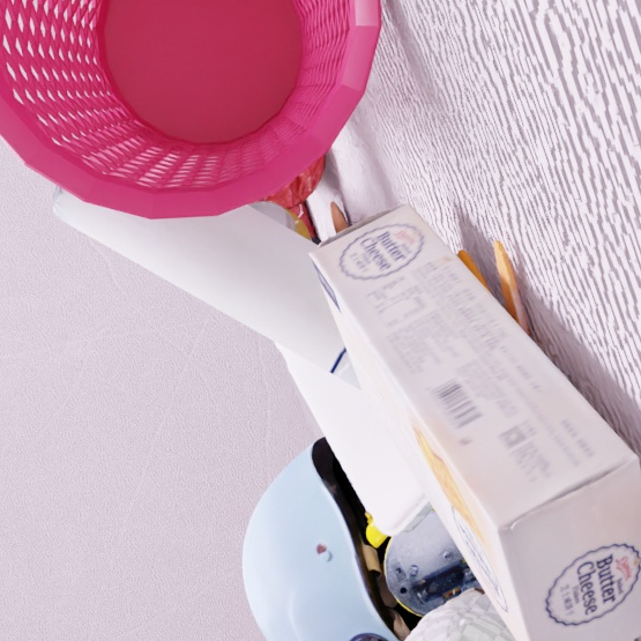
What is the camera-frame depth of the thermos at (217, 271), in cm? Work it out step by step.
Edge pixels: (53, 201), (357, 378)
Physical size across the line of sight ≈ 21.4 cm
Size in pixels = √((357 − 53)² + (378 − 201)²) = 352 px
Focal length ≈ 1060 px
Distance = focal length × physical size ÷ size in pixels = 1060 × 21.4 ÷ 352 = 64.4 cm
